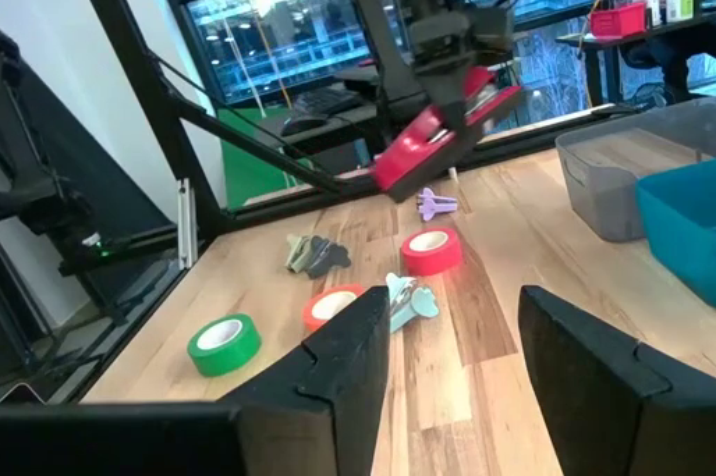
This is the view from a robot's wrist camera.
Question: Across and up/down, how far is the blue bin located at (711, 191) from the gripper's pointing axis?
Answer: Right by 253 mm; down by 56 mm.

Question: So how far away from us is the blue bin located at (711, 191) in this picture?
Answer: About 401 mm.

